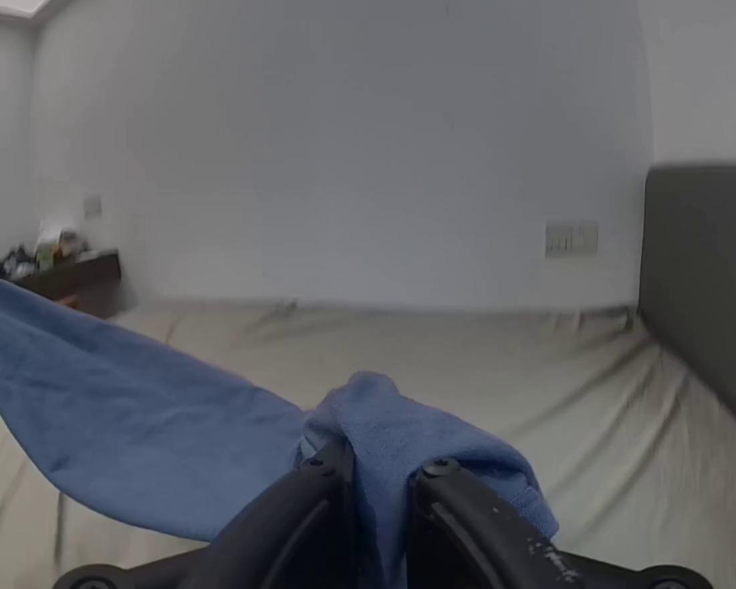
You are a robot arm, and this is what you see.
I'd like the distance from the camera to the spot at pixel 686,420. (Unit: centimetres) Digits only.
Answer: 53.1
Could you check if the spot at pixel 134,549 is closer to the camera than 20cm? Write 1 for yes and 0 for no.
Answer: 0
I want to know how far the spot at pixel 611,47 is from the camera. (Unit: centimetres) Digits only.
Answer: 87.4
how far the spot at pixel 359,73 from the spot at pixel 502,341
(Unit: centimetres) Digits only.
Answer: 97.3
